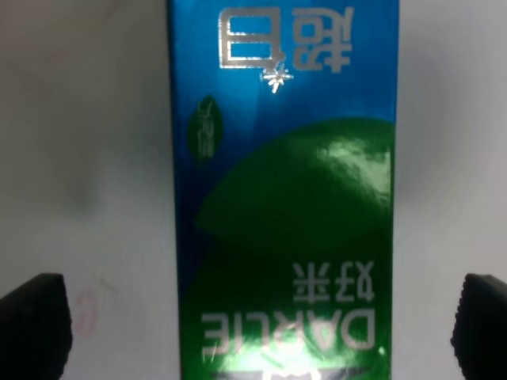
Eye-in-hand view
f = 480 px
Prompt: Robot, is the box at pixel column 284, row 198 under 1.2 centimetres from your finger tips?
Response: no

